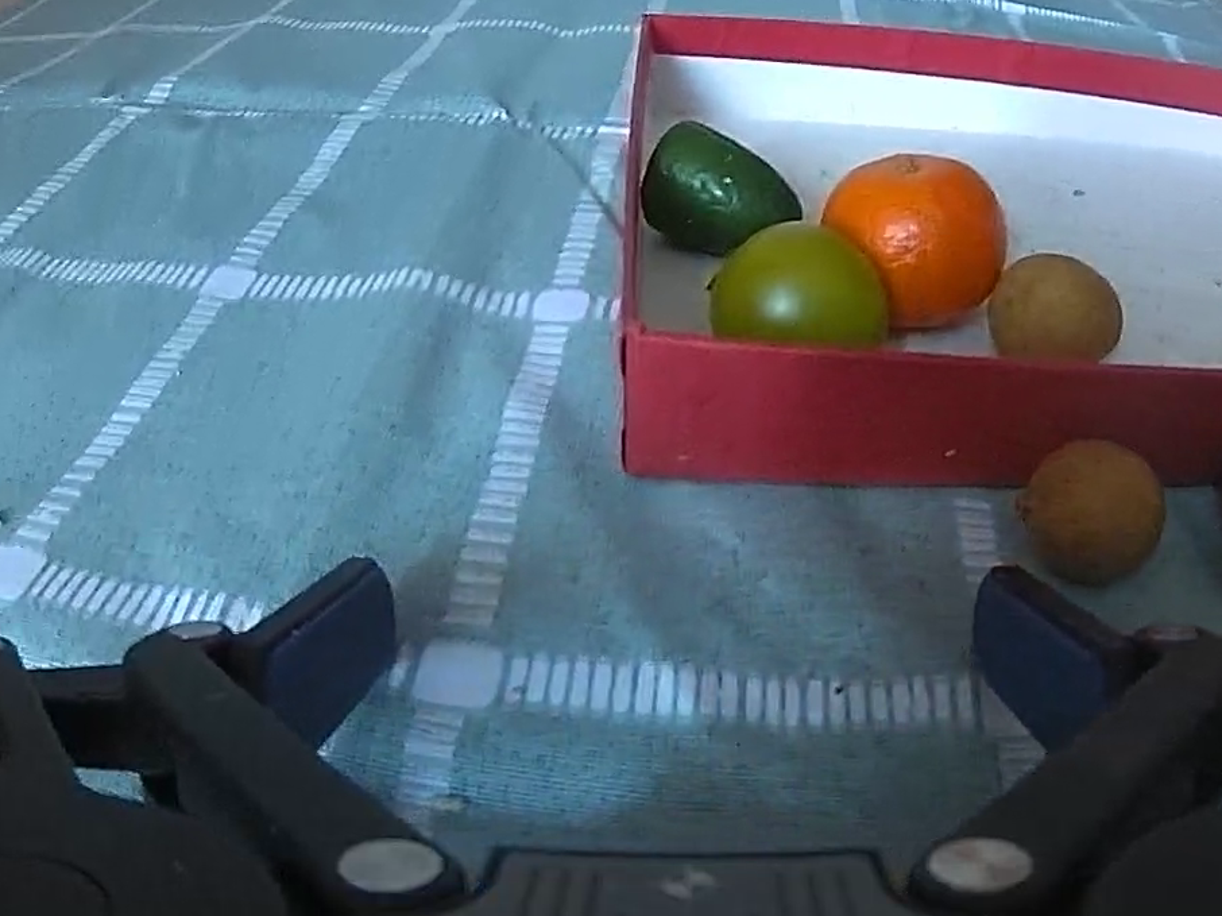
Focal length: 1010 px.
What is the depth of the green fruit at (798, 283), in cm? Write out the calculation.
Actual span: about 3.5 cm
Edges: (710, 280), (883, 287)
Apparent span = sqrt((883 - 710)^2 + (287 - 280)^2) = 173 px
Depth = focal length * actual span / apparent span = 1010 * 3.5 / 173 = 20.4 cm
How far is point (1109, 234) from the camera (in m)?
0.286
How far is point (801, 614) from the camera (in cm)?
16.6
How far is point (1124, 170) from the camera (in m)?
0.324
